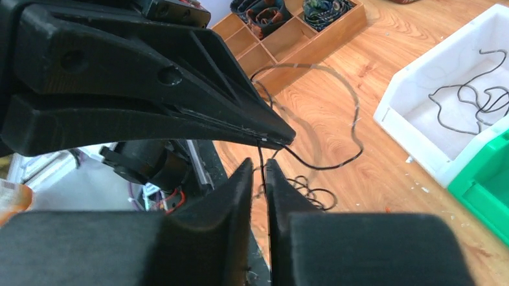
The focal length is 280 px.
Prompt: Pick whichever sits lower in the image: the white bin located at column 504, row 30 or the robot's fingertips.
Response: The robot's fingertips are lower in the image.

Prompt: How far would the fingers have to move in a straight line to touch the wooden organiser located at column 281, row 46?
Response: Around 0.440 meters, I'd say.

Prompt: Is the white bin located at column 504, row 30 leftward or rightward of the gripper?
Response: Should be right.

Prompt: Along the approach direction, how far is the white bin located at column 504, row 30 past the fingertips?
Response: 0.208 meters from the fingertips.

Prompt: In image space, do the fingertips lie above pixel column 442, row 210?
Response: Yes.

